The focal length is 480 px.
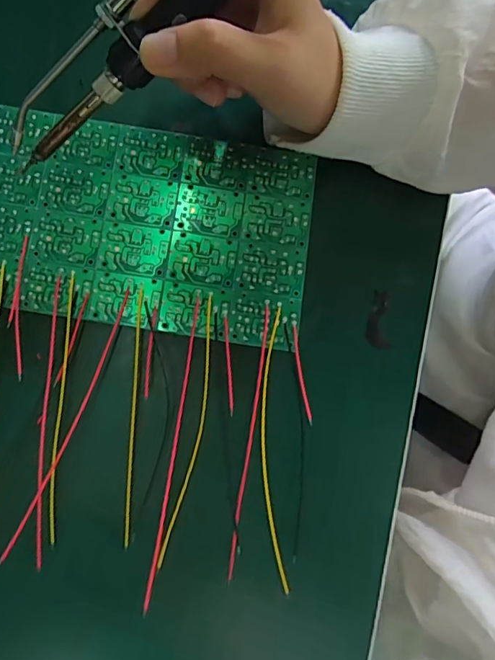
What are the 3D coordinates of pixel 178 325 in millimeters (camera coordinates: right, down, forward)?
(-35, -3, 240)

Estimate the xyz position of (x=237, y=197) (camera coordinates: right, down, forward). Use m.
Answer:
(-0.005, -0.069, 0.243)

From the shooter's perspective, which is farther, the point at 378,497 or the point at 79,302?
the point at 378,497

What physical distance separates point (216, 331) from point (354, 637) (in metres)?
0.166

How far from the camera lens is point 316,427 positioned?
0.306 meters

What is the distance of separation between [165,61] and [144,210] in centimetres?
8.8

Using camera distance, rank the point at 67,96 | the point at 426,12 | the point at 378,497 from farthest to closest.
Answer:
the point at 378,497 → the point at 67,96 → the point at 426,12

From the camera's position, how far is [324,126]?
8.07 inches

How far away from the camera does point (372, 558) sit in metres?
0.291

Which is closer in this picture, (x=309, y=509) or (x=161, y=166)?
(x=161, y=166)

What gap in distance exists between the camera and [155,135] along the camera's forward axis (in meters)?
0.235

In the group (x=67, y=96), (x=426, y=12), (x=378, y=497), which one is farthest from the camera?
(x=378, y=497)

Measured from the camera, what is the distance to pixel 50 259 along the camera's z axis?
0.755 feet

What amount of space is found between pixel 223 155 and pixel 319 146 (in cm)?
5.0

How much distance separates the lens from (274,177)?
0.245 m

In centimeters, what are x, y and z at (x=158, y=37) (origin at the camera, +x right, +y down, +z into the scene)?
(-3.2, -10.5, 15.7)

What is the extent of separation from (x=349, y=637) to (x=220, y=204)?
225mm

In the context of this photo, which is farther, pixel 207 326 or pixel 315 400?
pixel 315 400

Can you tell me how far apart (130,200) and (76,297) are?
56 mm

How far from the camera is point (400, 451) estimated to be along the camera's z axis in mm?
300

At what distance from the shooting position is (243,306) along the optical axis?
24.4cm

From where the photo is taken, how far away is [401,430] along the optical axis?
0.984ft

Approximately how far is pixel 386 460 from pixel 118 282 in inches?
7.17
